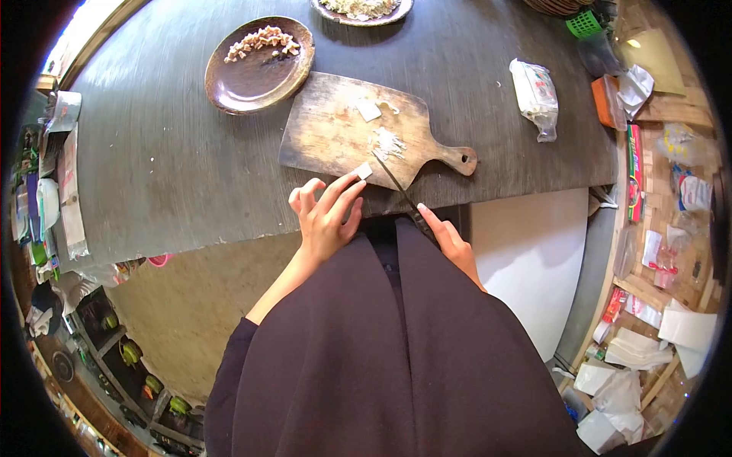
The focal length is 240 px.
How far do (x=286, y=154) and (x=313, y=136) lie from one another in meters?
0.051

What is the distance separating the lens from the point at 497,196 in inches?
16.06

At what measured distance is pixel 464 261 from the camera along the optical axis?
1.030ft

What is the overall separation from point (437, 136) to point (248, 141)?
12.49 inches

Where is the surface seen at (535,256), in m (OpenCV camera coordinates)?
(0.491, 0.090, 0.570)

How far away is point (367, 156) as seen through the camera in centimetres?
35.0

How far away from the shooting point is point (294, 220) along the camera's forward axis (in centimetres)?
37.5

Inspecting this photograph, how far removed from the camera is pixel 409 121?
345 millimetres

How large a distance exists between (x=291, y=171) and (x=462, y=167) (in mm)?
283

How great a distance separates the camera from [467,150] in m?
0.369

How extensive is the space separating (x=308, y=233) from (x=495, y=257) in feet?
1.565

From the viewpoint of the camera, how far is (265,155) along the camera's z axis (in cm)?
34.4

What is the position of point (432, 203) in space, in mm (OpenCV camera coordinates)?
(107, -38, 395)

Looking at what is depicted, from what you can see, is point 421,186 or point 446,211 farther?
point 446,211

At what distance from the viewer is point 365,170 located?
35.0 centimetres

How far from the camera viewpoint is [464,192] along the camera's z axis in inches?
15.65

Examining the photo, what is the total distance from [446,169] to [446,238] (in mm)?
132

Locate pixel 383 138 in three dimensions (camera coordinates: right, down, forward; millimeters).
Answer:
(20, -135, 347)

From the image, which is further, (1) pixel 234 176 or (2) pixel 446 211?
(2) pixel 446 211

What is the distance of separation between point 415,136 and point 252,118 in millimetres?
270
